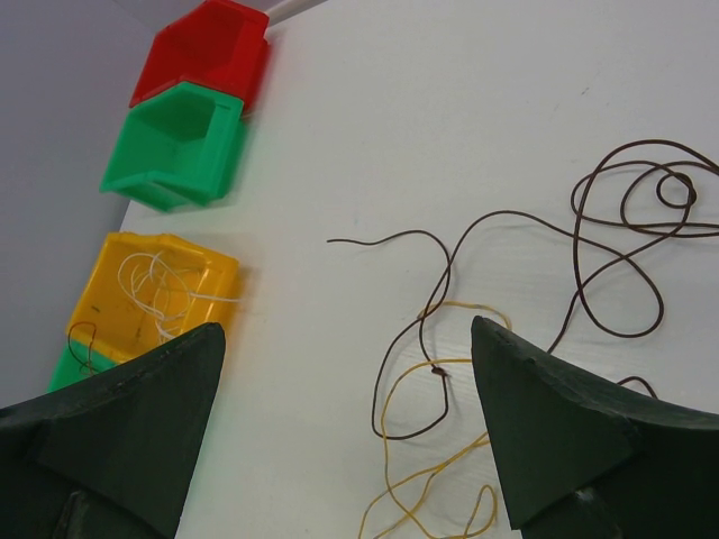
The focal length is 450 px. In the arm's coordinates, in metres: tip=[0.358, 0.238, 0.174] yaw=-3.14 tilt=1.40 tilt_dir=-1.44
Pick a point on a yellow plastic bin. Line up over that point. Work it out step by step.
Yellow plastic bin: pixel (181, 285)
Spot straight below the gripper: (507, 399)
Error right in the image ≈ -0.341 m
Error up in the image ≈ 0.165 m
Image right, in the arm's axes = (cos(yaw), sin(yaw)) = (cos(-3.14), sin(-3.14)) = (-1.000, -0.002)
Image up, in the arm's axes = (-sin(yaw), cos(yaw)) = (0.002, -1.000)
Move = error right × image right + error up × image up = -0.341 × (-1.000, -0.002) + 0.165 × (0.002, -1.000) = (0.341, -0.164) m
Target = tip + move = (0.358, 0.238) + (0.341, -0.164) = (0.699, 0.074) m
Length of the move = √(0.341² + (-0.164)²) = 0.378 m
Lined up before the move (within 0.02 m)? 0.378 ≥ 0.02, so no
